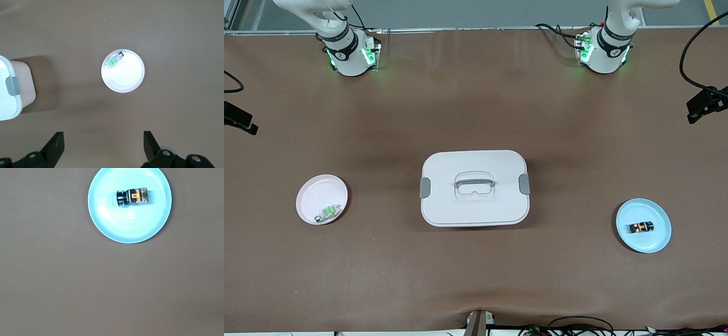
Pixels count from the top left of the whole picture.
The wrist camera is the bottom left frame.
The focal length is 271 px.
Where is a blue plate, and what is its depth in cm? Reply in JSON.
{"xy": [114, 222], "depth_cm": 61.6}
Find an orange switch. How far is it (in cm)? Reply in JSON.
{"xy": [131, 197], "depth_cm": 57.4}
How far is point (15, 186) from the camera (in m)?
0.631
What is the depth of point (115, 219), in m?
0.615
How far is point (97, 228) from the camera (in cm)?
62.7
